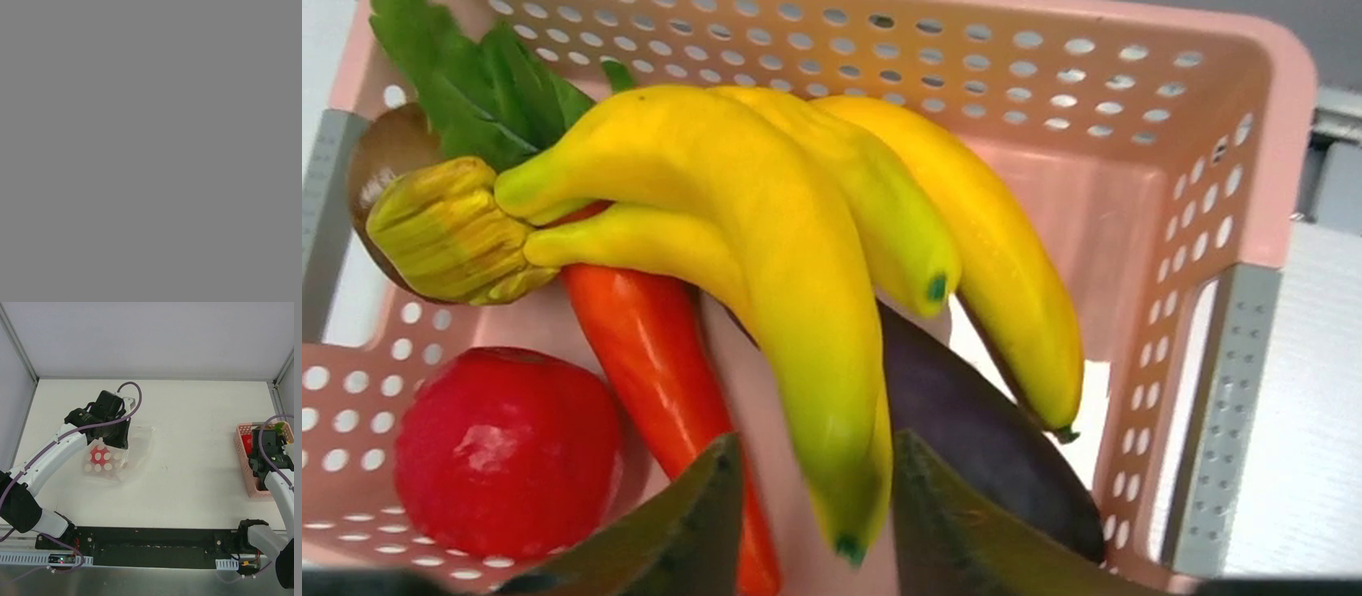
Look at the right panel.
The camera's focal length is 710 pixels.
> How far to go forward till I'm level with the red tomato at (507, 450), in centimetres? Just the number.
4.3
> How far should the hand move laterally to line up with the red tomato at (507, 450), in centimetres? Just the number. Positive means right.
-9.7
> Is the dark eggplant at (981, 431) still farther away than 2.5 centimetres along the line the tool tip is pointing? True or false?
true
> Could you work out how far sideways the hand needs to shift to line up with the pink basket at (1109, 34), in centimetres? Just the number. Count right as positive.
8.4
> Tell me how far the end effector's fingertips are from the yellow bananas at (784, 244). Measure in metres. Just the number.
0.047
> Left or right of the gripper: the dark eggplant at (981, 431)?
right
